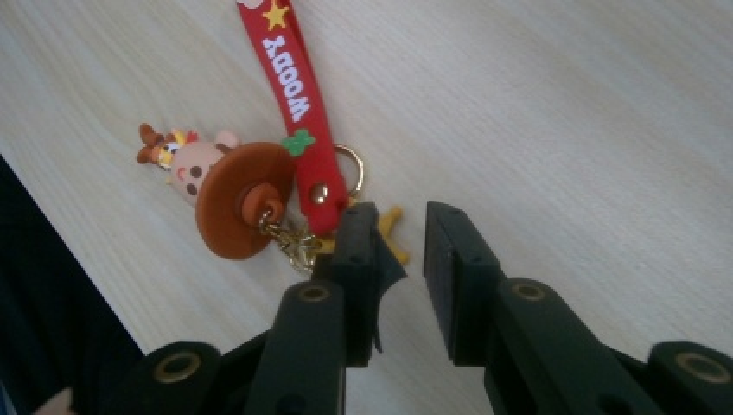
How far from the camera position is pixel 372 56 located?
14.2 centimetres

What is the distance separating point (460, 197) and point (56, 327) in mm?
238

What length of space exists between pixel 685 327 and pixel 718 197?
41 mm

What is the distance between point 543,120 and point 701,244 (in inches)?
2.38

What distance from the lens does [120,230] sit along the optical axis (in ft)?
0.525

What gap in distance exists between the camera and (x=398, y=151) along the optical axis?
137 millimetres

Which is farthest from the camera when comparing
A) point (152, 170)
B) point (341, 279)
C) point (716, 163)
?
point (152, 170)

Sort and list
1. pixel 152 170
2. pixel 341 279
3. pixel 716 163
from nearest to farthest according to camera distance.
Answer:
pixel 341 279 < pixel 716 163 < pixel 152 170

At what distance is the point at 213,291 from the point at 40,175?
0.104 m

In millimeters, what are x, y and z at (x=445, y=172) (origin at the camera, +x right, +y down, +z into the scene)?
(28, -13, 133)

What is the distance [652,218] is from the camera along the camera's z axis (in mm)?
118

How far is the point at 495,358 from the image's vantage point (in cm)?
7.1

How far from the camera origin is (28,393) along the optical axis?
0.201m

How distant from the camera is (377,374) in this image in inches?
5.20

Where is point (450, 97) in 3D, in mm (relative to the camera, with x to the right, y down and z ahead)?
(30, -39, 135)

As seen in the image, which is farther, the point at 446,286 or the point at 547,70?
the point at 547,70

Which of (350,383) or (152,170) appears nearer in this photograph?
(350,383)

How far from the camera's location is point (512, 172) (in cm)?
12.8

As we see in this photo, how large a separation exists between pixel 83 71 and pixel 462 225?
0.610 feet

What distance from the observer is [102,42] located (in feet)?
0.559

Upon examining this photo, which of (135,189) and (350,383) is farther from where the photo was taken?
(135,189)

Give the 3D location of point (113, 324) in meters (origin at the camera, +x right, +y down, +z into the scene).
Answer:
(-0.150, 0.069, 0.222)
